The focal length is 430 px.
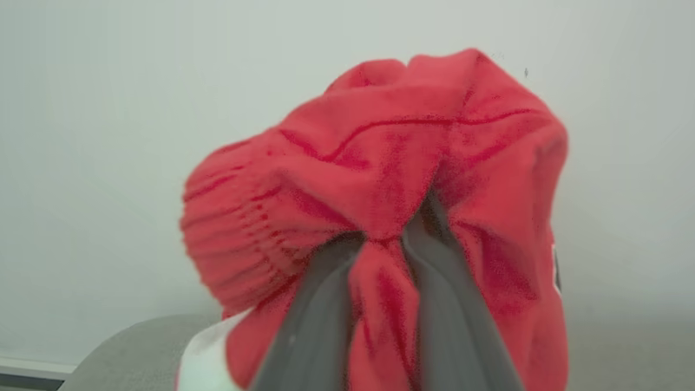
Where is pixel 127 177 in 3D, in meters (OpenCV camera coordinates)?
(-0.271, -0.023, 0.542)

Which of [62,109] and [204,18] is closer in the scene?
[204,18]

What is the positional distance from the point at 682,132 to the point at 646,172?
0.196 feet

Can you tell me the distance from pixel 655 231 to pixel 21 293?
89.4 centimetres

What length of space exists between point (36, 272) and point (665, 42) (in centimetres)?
85.5

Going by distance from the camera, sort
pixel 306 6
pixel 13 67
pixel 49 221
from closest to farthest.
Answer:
pixel 306 6
pixel 13 67
pixel 49 221

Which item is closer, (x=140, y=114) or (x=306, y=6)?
(x=306, y=6)

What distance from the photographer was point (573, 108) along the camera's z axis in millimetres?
454

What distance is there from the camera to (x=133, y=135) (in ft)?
1.691

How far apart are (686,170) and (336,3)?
46.2cm

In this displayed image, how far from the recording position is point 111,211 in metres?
0.568

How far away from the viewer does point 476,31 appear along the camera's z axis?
427 millimetres

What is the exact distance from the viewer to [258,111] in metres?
0.490

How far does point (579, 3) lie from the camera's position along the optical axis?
1.328 ft

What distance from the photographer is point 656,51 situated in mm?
417

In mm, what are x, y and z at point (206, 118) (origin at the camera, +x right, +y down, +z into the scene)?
(-163, -90, 499)

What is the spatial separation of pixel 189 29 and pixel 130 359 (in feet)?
1.125

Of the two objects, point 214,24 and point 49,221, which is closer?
point 214,24

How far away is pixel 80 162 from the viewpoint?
536mm

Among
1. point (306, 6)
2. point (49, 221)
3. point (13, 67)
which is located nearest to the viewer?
point (306, 6)

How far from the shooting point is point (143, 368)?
420 mm

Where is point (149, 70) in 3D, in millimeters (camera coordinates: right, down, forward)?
(-220, -140, 478)

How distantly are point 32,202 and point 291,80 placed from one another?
0.386 meters
